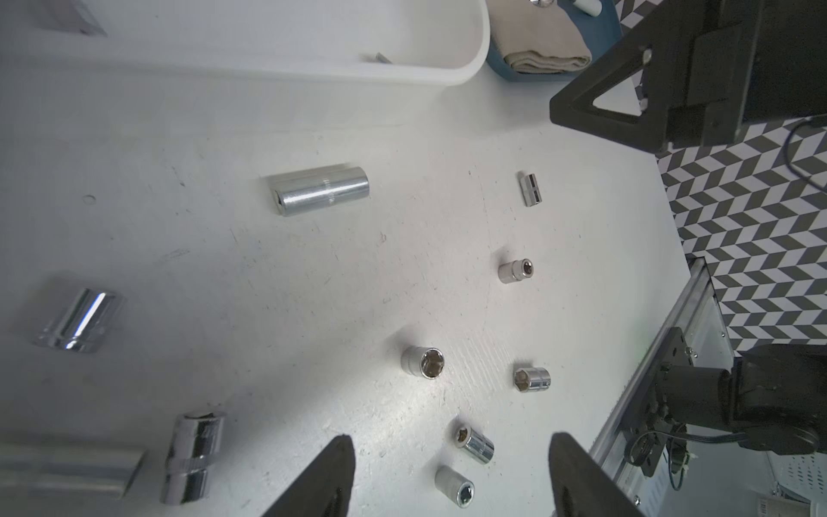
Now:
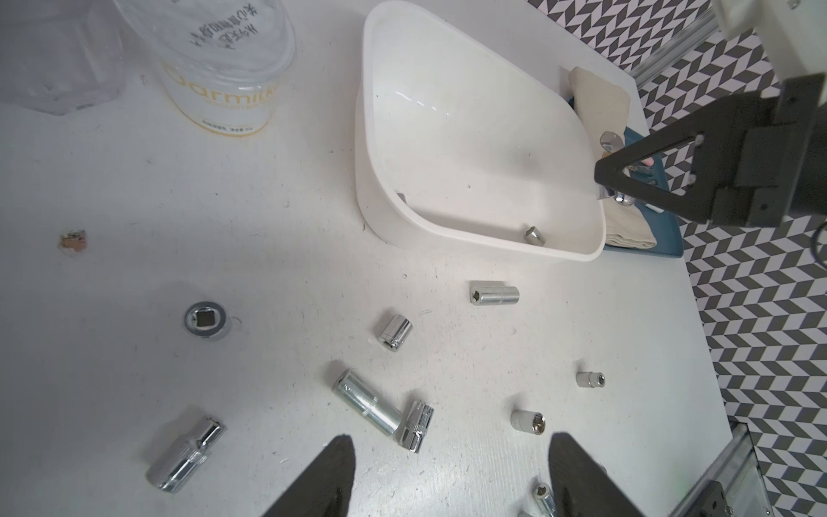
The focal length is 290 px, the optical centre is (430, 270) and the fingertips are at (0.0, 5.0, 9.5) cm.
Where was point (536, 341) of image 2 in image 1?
[427, 243]
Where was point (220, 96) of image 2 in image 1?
out of view
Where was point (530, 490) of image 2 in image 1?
[449, 438]
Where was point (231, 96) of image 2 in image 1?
out of view
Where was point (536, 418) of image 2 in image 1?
[432, 358]
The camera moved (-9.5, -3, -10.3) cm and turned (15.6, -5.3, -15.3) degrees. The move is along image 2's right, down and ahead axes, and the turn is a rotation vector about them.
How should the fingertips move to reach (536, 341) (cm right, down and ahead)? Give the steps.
Match in image 1: (427, 243)
Lens distortion: small
Without the rotation = (427, 243) rotated by (-15.6, 5.3, 15.3) degrees = (451, 326)
Shift in x = 451 - 536 = -85 px
Pixels from centre = 451 - 430 = 21 px
Depth = (focal length × move right - pixels from centre × move ahead) / shift = (290 × (-9.5) - 21 × (-10.3)) / (-85) = (-2755 - (-216.3)) / (-85) = -2538.7 / (-85) = 29.9 cm
Right of the camera ≈ 10.9 cm
Down from the camera ≈ 6.8 cm
From the fingertips = (right, down, depth) - fingertips = (10.9, 6.8, 29.9) - (0.0, 5.0, 9.5) = (10.9, 1.8, 20.4) cm
Would the fingertips close on that exact spot? no
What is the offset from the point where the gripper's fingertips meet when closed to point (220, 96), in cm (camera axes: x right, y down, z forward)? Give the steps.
Match in image 1: out of view, so can't triangulate
Estimated depth ≈ 15.7 cm
Right of the camera ≈ -11.4 cm
Down from the camera ≈ -8.9 cm
From the fingertips = (right, down, depth) - fingertips = (-11.4, -8.9, 15.7) - (0.0, 5.0, 9.5) = (-11.4, -13.9, 6.2) cm
Would the fingertips close on that exact spot? no
